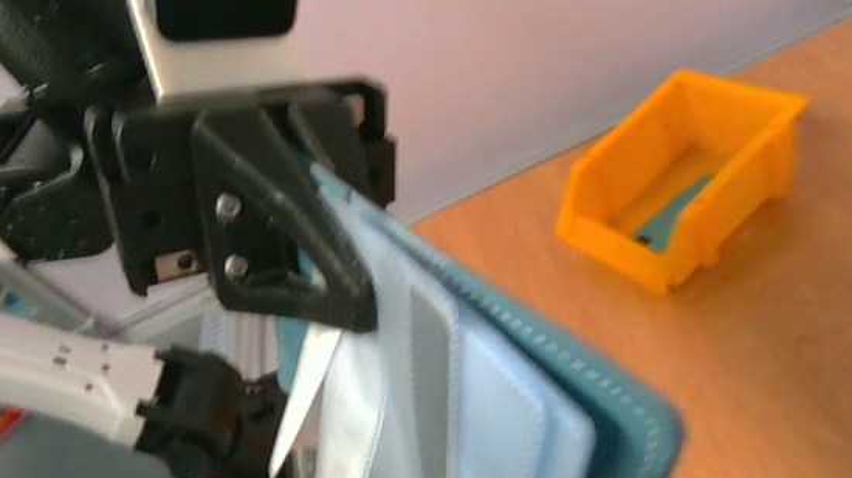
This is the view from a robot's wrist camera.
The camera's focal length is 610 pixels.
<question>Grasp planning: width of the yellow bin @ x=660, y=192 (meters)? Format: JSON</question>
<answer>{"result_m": 0.131}</answer>
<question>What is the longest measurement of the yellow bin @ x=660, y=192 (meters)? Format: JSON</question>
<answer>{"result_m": 0.191}</answer>
